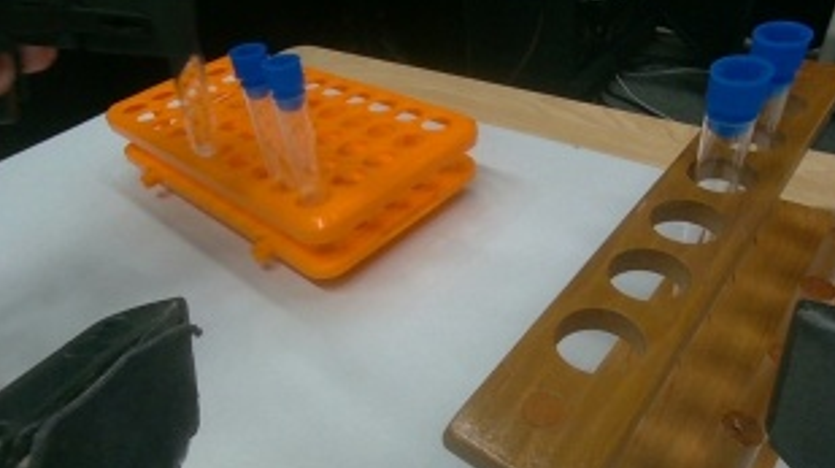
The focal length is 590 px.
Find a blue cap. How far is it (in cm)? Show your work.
Location: (782, 39)
Endpoints: (782, 22), (782, 85)
Size in the image = 85 - 22 = 63 px
True size ~ 2.0 cm
Distance = focal length * true size / size in the image = 590 * 2.0 / 63 = 18.7 cm
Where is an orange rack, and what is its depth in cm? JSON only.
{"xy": [395, 142], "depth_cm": 32.4}
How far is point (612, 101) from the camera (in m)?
1.750
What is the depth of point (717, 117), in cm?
17.3
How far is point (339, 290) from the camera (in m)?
0.308
